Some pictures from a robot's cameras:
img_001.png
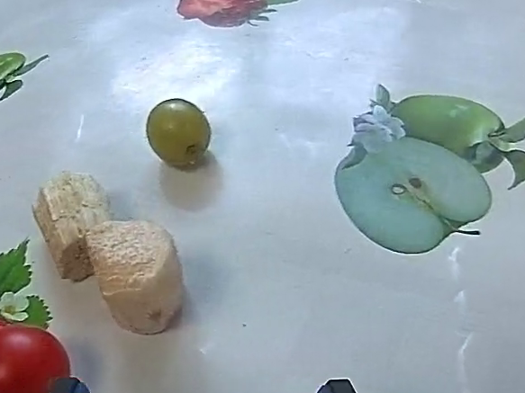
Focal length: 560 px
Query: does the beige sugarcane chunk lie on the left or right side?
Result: Left
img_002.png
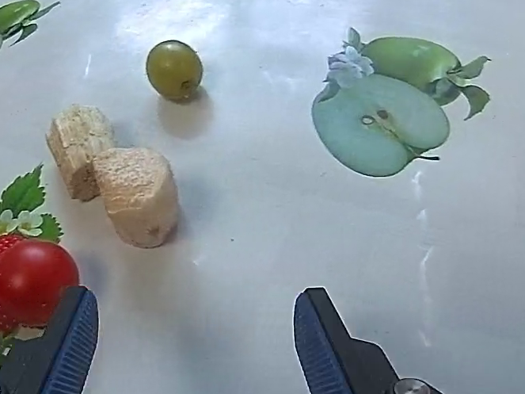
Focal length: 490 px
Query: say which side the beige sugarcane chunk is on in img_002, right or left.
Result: Left
